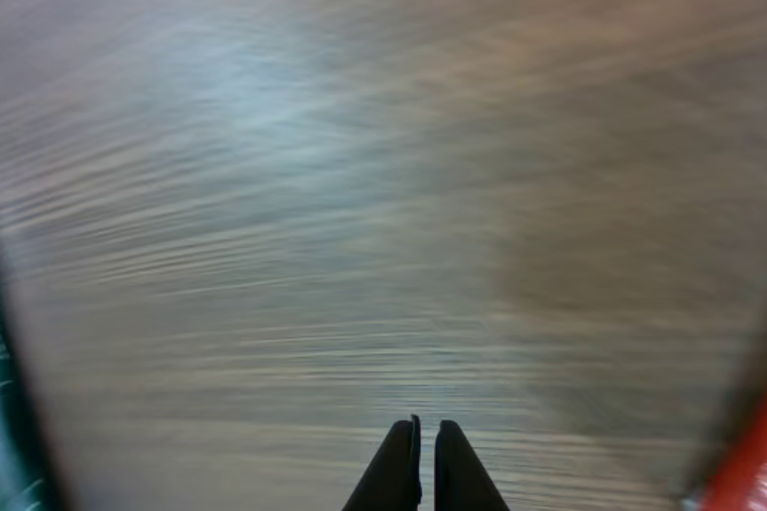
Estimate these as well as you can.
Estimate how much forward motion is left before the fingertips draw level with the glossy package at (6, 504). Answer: About 2.6 in
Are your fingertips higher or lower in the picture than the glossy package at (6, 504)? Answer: Higher
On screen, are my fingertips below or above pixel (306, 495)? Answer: Above
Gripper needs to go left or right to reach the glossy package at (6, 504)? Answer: Left
